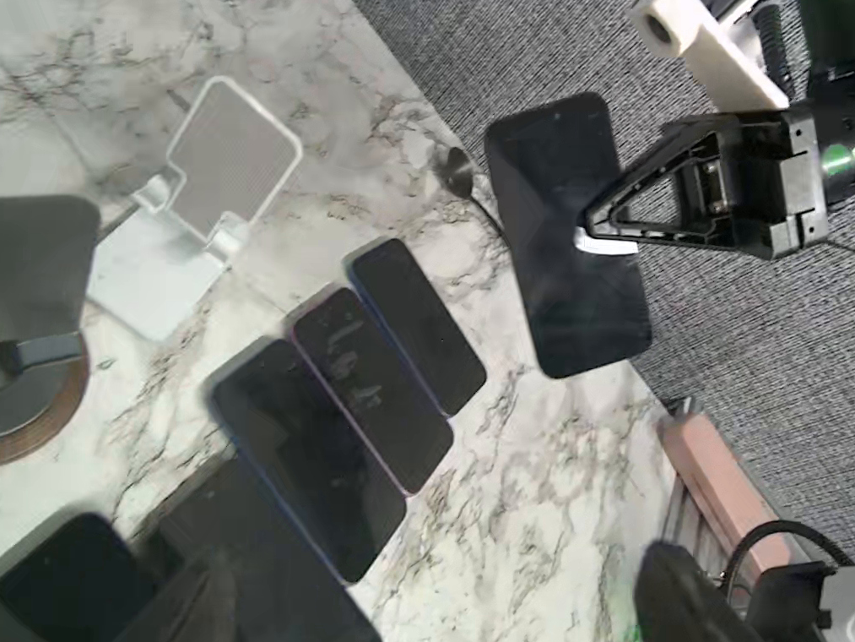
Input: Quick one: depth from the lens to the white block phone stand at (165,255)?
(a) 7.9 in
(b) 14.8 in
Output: (b)
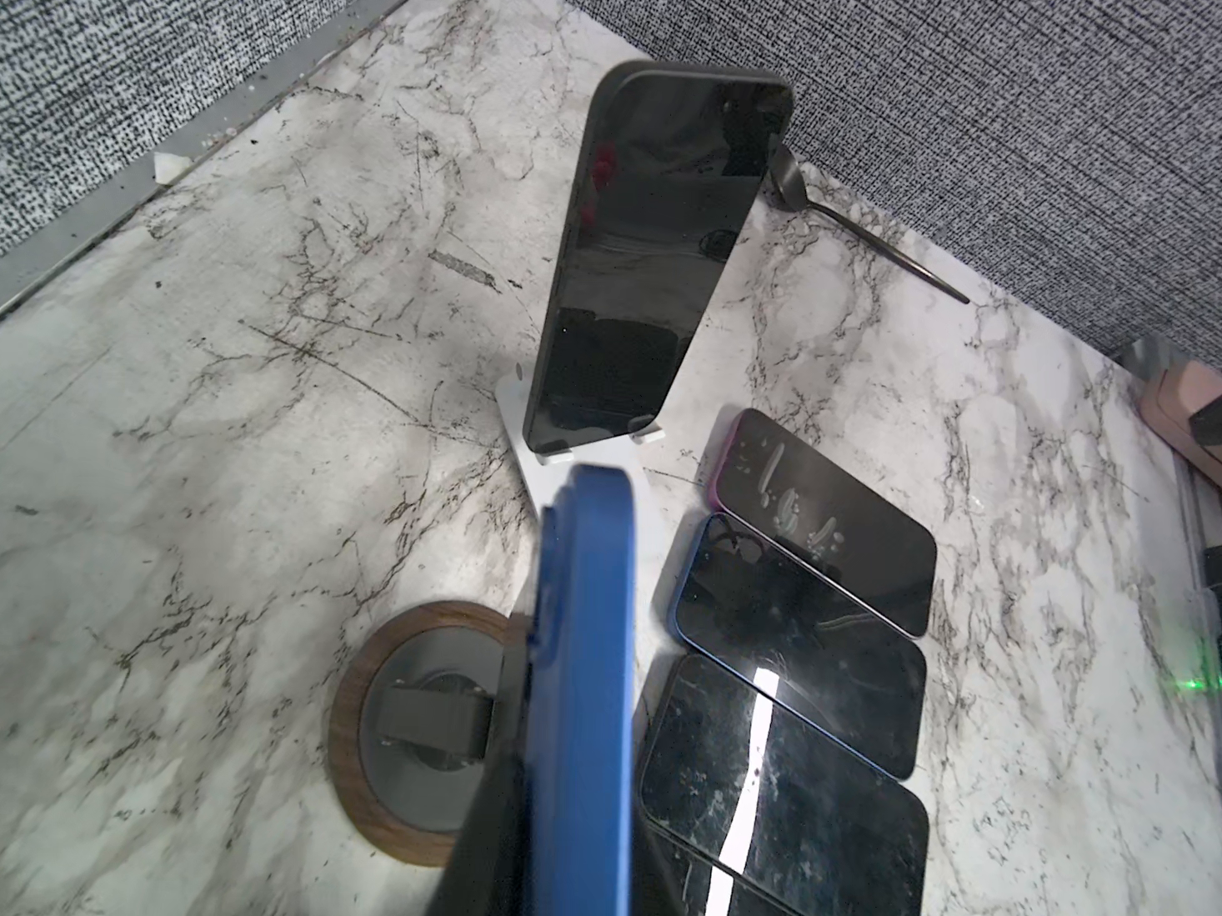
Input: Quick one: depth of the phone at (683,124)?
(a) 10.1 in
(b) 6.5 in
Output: (b)
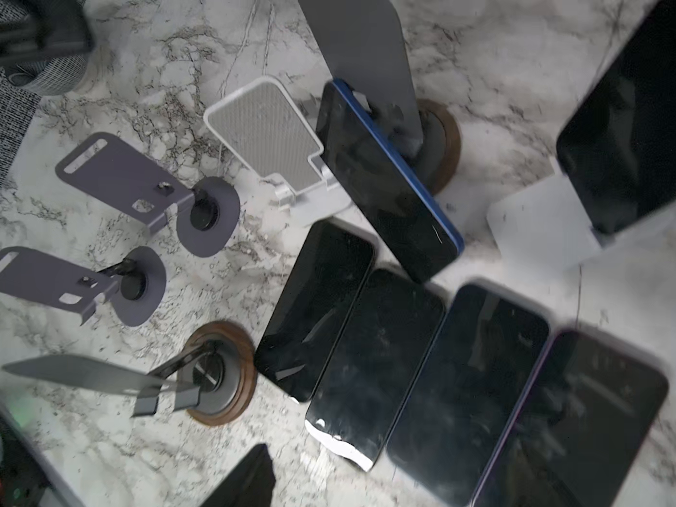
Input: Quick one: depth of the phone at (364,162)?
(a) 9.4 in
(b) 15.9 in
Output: (a)
